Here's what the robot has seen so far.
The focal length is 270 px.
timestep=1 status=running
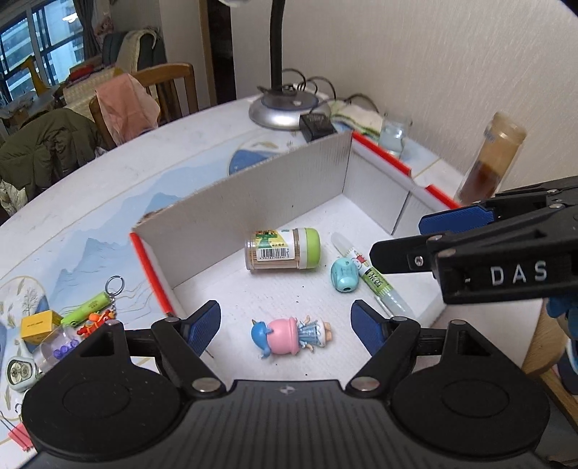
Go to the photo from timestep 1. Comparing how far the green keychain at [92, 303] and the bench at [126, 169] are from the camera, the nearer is the green keychain.
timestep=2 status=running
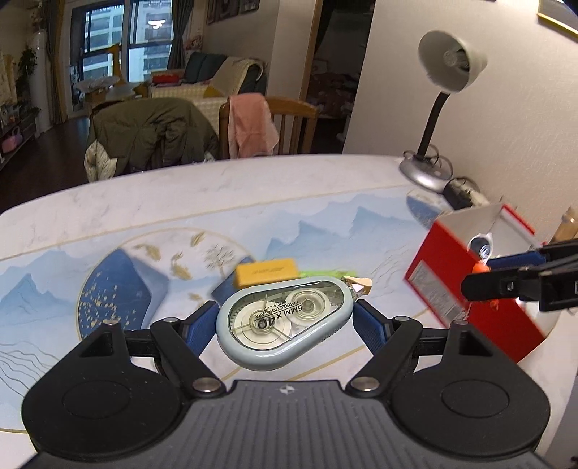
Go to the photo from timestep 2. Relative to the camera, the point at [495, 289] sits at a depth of 12.1 centimeters.
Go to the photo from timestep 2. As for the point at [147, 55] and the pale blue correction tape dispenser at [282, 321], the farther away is the point at [147, 55].
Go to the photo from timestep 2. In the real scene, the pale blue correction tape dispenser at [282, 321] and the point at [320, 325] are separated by 2.0 centimeters, point to point.
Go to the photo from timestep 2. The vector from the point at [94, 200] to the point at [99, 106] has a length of 289.4 centimeters.
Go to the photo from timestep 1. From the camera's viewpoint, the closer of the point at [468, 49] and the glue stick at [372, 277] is the glue stick at [372, 277].
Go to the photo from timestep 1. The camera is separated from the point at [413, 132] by 56.9 centimeters.
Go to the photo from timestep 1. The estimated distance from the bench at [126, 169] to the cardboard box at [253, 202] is 32.3 centimeters.
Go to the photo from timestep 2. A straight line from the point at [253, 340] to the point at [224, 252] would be 25.2 centimeters long.
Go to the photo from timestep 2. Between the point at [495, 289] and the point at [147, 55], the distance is 497.3 centimeters.
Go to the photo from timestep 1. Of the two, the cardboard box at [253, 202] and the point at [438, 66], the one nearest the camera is the cardboard box at [253, 202].
